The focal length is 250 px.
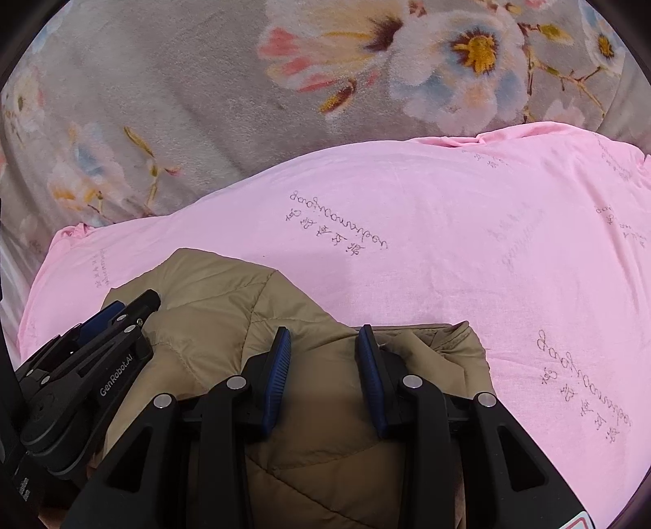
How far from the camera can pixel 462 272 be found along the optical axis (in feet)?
0.496

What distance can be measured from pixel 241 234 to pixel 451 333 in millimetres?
198

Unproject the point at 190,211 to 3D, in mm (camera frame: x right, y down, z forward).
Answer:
(-190, -86, 306)

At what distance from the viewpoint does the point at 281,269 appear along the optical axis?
0.193m

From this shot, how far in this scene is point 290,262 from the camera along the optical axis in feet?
0.638

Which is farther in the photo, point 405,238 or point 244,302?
point 405,238

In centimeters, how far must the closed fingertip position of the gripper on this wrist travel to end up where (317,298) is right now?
4.6

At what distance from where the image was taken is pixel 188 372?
0.097 meters

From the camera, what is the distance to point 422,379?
0.076 m

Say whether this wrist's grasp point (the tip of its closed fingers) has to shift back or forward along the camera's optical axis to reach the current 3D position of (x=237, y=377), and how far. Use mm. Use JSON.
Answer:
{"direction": "back", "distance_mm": 52}

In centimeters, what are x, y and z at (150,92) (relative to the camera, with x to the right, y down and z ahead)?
(-21.8, -22.2, 19.0)

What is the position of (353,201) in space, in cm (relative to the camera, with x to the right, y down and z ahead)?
(2.3, -6.3, 21.3)

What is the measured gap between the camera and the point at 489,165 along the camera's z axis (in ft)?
0.722

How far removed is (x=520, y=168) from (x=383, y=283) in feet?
0.765

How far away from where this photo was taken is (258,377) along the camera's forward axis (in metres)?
0.082

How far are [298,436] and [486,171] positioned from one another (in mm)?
282

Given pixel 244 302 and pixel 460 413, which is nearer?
pixel 460 413

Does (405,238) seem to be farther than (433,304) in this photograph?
Yes

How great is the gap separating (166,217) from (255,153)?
0.573ft

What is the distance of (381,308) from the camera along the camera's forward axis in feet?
0.506

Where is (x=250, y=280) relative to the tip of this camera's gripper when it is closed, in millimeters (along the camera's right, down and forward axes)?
(-45, -32, 8)

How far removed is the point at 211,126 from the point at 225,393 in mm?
312

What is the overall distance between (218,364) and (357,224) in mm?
146

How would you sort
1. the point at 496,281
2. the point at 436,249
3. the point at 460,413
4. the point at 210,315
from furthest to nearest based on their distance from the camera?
the point at 436,249
the point at 496,281
the point at 210,315
the point at 460,413

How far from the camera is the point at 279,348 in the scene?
9.9 cm

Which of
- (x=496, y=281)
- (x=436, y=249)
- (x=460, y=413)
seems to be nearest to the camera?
(x=460, y=413)

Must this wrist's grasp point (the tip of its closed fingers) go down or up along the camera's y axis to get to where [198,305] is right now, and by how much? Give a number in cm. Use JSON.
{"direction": "up", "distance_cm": 1.9}
